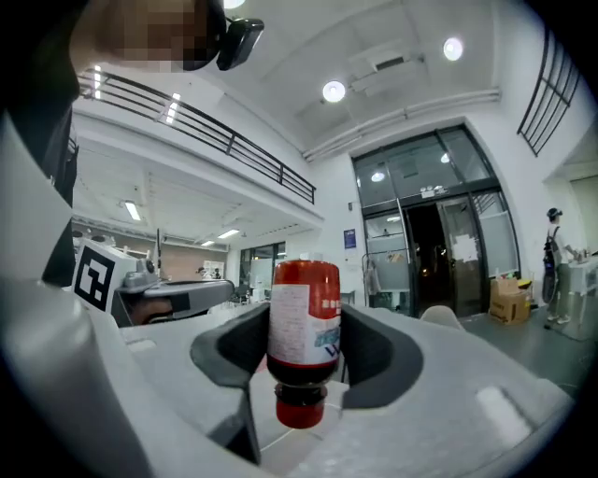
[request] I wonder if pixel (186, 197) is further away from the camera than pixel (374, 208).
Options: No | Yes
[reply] No
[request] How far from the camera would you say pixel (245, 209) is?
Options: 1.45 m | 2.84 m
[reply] 2.84 m
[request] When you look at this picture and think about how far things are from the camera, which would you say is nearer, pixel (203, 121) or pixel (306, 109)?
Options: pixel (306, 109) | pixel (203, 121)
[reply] pixel (203, 121)
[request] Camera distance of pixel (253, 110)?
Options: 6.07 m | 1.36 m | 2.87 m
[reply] 2.87 m
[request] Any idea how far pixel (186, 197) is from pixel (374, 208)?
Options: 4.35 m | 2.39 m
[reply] 4.35 m
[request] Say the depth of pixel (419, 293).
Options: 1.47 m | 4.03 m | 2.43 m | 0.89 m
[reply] 2.43 m
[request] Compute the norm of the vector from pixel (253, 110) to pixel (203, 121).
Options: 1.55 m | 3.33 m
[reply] 1.55 m
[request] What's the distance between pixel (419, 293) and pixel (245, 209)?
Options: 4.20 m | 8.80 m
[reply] 4.20 m
